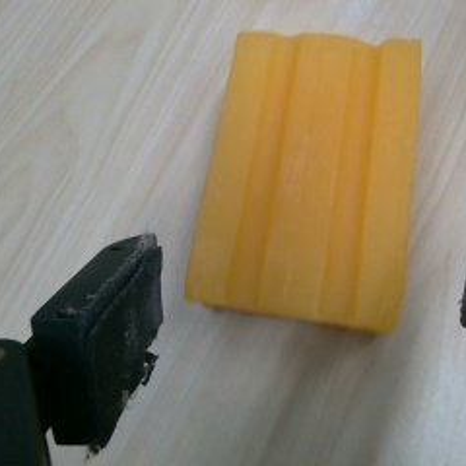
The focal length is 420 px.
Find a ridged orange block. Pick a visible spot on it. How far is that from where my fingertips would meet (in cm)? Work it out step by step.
Where the fingertips would meet: at (311, 261), depth: about 11.4 cm
Ridged orange block: at (299, 251), depth: about 13.7 cm
Ahead = object depth - fingertip depth = 13.7 - 11.4 = 2.3 cm
Right of the fingertips: about -0.2 cm
Down from the fingertips: about -0.2 cm
Straight-line distance = sqrt(ahead^2 + right^2 + down^2) = sqrt(2.3^2 + (-0.2)^2 + (-0.2)^2) = 2.3 cm
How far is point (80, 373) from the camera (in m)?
0.07
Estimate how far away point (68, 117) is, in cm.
19.8
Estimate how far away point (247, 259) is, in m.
0.14
